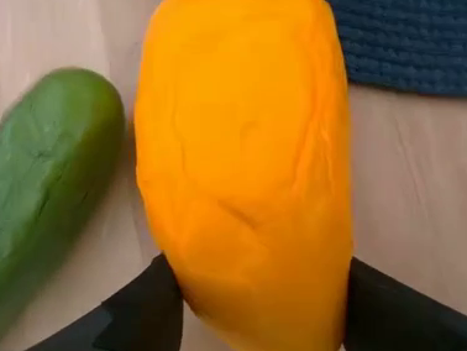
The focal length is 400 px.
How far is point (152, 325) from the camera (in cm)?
7.2
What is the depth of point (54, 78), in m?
0.120
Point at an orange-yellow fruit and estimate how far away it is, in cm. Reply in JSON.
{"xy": [242, 132], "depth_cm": 8.4}
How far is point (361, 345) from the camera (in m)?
0.088
